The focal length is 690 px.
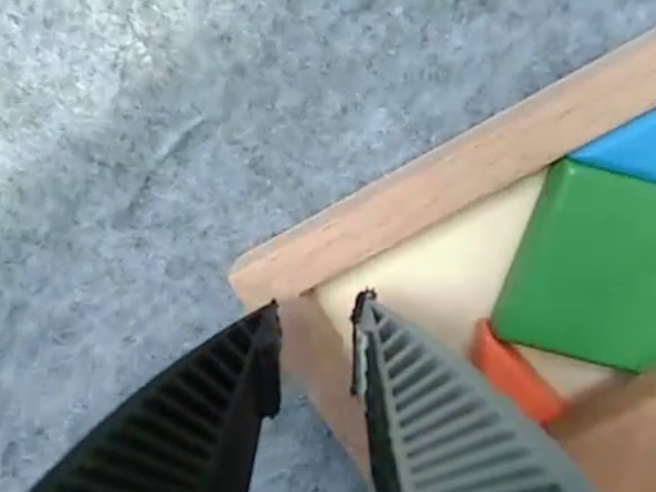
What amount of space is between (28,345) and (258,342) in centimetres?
5.7

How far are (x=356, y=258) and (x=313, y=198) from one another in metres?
0.01

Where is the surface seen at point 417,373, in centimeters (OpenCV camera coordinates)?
(1.4, 1.9, 10.6)

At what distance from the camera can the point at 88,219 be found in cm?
13.3

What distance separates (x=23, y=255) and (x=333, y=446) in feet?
0.25

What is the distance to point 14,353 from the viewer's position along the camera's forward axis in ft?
0.47

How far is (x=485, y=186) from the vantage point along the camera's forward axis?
11.8cm

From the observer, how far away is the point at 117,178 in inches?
5.09

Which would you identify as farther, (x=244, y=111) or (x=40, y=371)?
(x=40, y=371)

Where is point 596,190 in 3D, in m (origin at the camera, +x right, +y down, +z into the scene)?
(0.045, -0.009, 0.117)

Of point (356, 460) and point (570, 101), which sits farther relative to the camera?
point (356, 460)

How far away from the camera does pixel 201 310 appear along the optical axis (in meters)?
0.14

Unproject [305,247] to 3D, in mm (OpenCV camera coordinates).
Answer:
(-4, 0, 124)

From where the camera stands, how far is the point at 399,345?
4.47 inches

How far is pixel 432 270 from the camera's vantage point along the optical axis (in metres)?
0.13

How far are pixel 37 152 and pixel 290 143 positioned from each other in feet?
0.16

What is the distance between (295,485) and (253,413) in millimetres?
47

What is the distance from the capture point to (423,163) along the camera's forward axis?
121 mm

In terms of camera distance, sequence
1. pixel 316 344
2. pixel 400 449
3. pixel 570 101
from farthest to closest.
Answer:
pixel 316 344 → pixel 570 101 → pixel 400 449

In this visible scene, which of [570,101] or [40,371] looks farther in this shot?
[40,371]

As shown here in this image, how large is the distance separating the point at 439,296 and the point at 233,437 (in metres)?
0.05

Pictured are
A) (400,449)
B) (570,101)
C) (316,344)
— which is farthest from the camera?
(316,344)

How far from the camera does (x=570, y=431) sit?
0.420 ft
